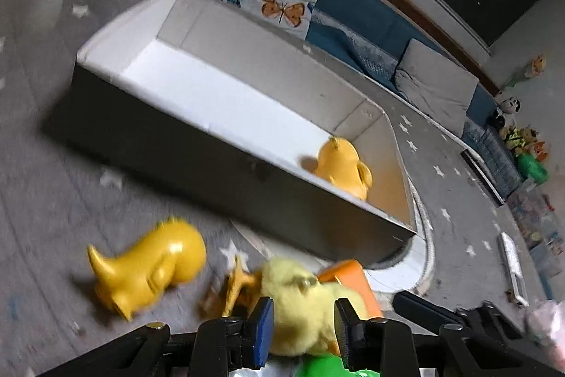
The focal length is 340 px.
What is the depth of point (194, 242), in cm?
18.8
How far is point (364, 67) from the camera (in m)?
1.73
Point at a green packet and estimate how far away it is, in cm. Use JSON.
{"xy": [320, 375], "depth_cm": 20.2}
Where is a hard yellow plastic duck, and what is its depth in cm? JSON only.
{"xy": [338, 164], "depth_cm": 29.9}
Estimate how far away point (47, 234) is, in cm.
16.2
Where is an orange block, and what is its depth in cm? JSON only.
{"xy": [348, 274], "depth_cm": 25.8}
